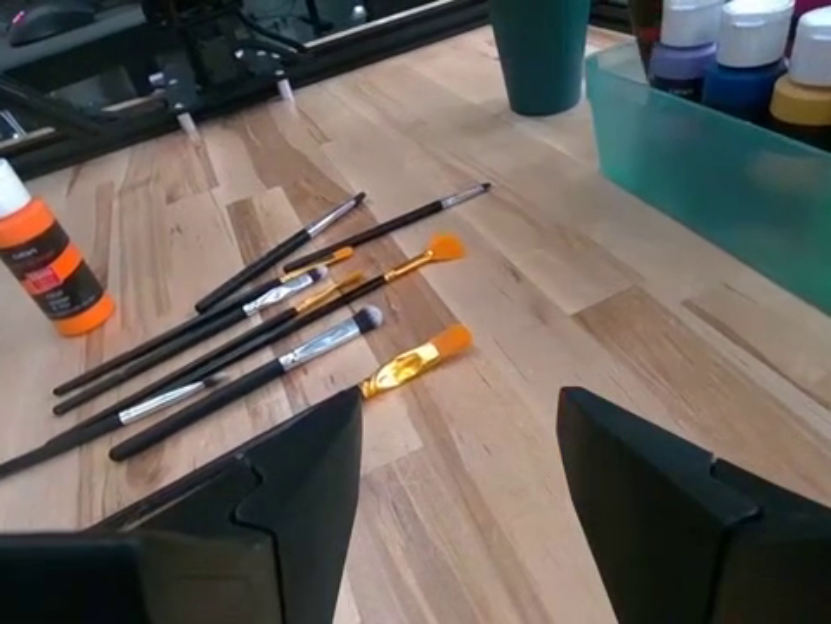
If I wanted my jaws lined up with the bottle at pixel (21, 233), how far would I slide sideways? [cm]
left 21.4
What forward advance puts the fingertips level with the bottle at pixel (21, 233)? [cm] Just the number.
18.6
